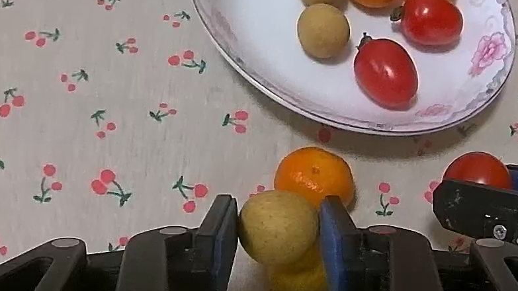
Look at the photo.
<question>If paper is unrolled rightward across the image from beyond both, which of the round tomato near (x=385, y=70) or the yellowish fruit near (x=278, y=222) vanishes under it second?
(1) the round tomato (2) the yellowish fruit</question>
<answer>(1) the round tomato</answer>
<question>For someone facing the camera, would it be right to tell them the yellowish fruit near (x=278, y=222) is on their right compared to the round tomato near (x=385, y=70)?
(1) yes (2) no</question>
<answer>(1) yes</answer>
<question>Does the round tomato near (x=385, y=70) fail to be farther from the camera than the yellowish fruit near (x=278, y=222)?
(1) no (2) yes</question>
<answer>(1) no</answer>
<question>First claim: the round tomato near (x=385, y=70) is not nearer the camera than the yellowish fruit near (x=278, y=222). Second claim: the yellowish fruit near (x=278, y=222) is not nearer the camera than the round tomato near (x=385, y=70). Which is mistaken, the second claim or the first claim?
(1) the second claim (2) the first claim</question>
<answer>(1) the second claim</answer>
